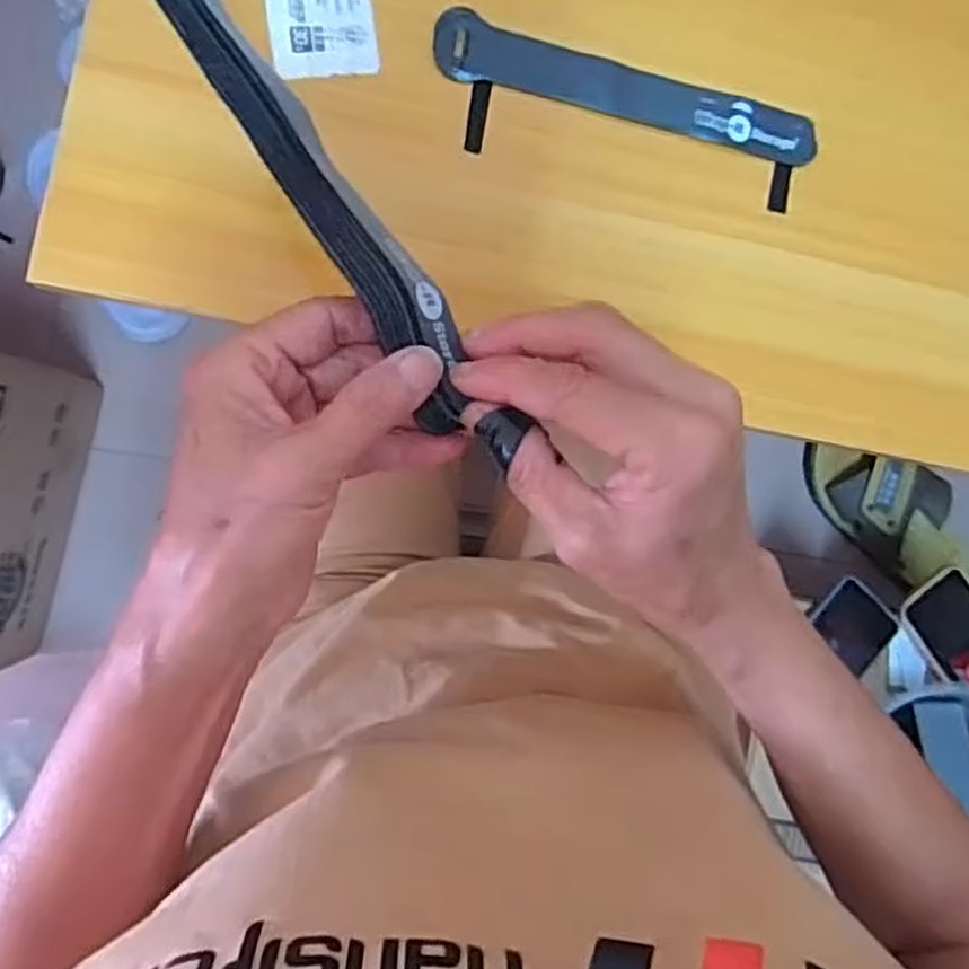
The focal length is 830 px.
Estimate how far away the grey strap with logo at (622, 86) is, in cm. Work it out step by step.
Edge pixels: (433, 36), (814, 158)
Actual span ≈ 20.2 cm
Span in pixels = sqrt((814 - 433)^2 + (158 - 36)^2) = 400 px
Distance = focal length * actual span / span in pixels = 830 * 20.2 / 400 = 41.9 cm
